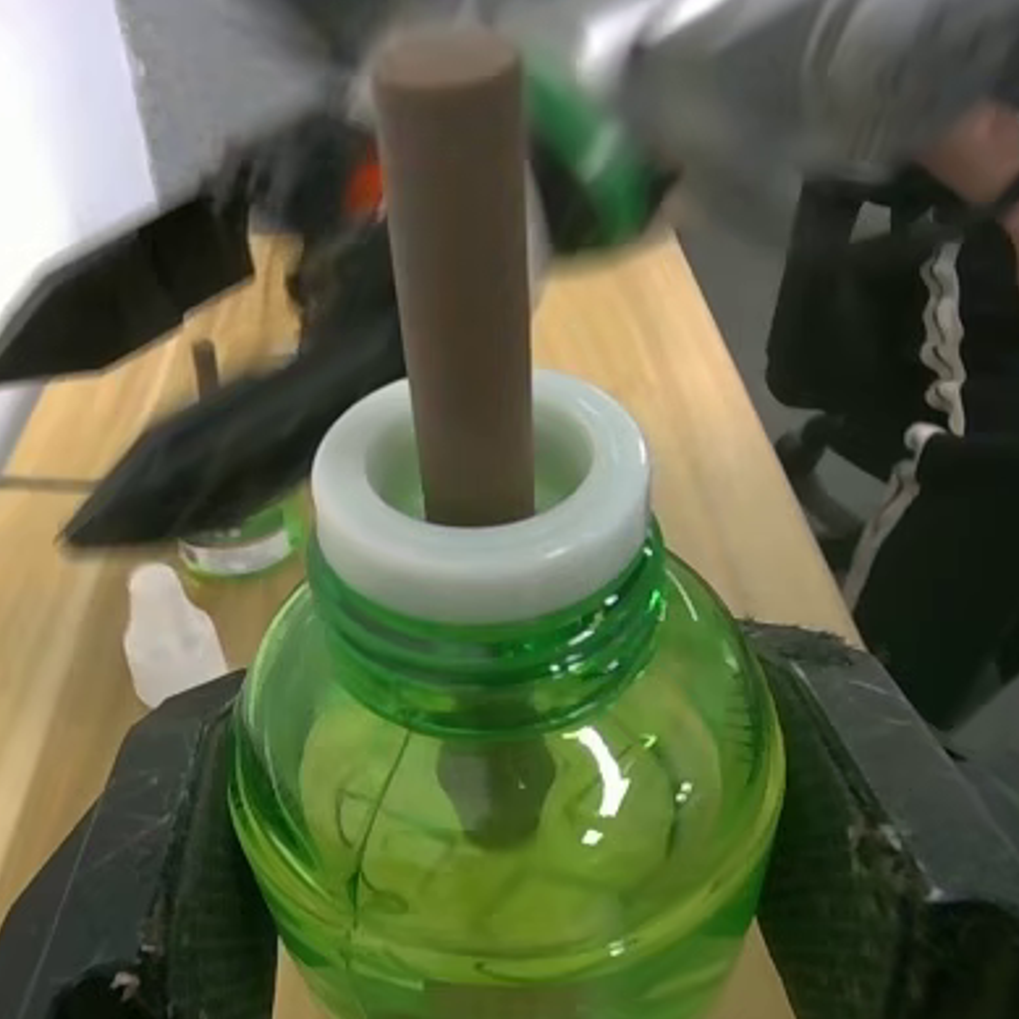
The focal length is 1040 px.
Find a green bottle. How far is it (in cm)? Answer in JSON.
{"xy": [504, 784], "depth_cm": 7.1}
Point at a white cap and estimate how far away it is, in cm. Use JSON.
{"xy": [522, 569], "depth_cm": 6.3}
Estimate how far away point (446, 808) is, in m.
0.071
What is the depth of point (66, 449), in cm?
38.2
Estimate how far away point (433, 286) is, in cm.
6.2
